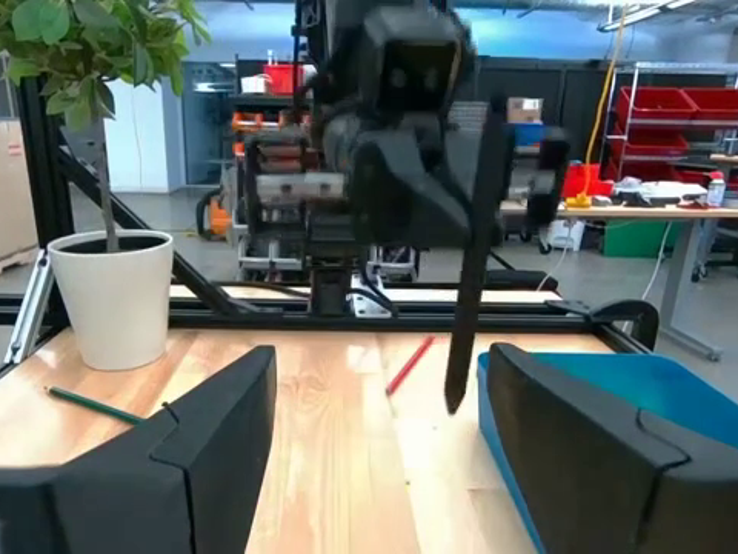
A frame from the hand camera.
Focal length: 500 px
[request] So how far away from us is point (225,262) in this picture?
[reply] 346.2 cm
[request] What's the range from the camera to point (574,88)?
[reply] 446.6 cm
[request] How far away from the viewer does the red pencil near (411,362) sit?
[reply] 59.4 cm
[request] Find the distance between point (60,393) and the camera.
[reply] 47.8 cm
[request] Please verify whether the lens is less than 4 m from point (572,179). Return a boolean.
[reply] true
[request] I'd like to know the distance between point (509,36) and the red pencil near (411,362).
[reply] 503.4 cm
